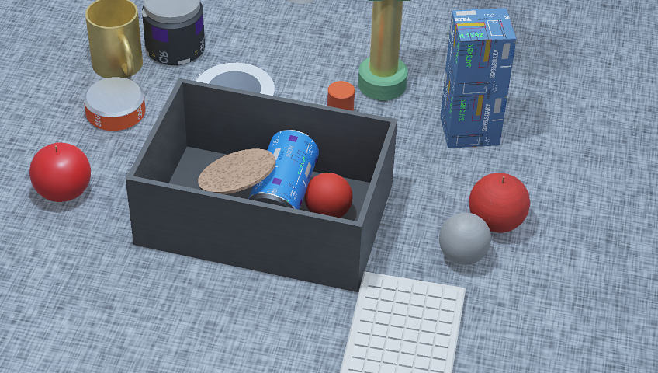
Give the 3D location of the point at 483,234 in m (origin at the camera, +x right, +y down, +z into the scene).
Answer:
(0.195, 0.060, 1.650)

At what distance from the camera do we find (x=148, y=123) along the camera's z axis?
186.5 cm

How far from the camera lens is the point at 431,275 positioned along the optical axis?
5.492 feet

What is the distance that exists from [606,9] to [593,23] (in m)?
0.04

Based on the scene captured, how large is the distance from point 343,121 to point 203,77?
255 millimetres

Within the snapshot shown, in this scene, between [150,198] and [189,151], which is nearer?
[150,198]

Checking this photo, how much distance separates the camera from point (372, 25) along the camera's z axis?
1.85 metres

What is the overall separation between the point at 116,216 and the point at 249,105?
22.9 centimetres

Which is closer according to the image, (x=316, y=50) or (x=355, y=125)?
(x=355, y=125)

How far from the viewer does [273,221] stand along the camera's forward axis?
1.60m

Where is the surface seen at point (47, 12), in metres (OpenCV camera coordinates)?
(-0.439, -0.272, 2.043)

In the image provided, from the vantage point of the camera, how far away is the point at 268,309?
1628 millimetres

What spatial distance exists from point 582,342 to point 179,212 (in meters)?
0.52

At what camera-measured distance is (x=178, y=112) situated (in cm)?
175.8

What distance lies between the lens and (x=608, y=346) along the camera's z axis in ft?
5.25

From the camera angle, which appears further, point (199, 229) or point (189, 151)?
point (189, 151)

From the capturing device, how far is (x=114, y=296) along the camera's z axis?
1637 mm
